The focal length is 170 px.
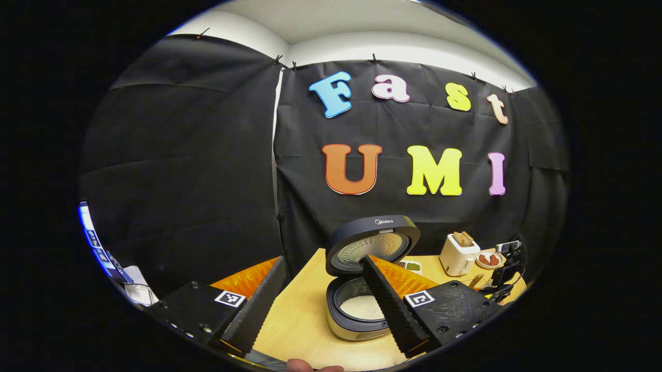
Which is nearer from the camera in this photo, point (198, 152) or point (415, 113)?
point (198, 152)

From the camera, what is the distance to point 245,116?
0.68 metres

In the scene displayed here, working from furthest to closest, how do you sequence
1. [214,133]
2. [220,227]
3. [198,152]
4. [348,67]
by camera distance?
[348,67], [220,227], [214,133], [198,152]

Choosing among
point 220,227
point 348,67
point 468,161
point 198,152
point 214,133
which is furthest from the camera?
point 348,67

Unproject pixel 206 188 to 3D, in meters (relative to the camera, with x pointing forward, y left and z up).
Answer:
(0.561, 0.532, -0.002)

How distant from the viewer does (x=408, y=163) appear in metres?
0.81

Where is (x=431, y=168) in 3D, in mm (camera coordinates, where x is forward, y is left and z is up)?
(777, -547, 122)

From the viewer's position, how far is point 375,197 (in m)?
0.86

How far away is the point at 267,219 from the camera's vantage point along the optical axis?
0.87m

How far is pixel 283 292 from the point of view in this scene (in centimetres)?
48.0

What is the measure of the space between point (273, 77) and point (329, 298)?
1.23m

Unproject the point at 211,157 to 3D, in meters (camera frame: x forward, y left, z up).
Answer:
(0.567, 0.515, 0.148)

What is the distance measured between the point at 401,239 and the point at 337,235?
16.5cm

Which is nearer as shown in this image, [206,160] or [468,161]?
[206,160]

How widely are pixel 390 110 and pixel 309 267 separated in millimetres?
1021

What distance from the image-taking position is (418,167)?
0.80 m

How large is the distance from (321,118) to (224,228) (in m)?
0.85

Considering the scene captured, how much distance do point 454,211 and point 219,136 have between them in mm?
1267

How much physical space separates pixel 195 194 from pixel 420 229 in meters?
1.11

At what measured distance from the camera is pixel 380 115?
814 millimetres

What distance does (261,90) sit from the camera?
0.72m

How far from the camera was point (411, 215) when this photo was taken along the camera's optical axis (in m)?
0.81
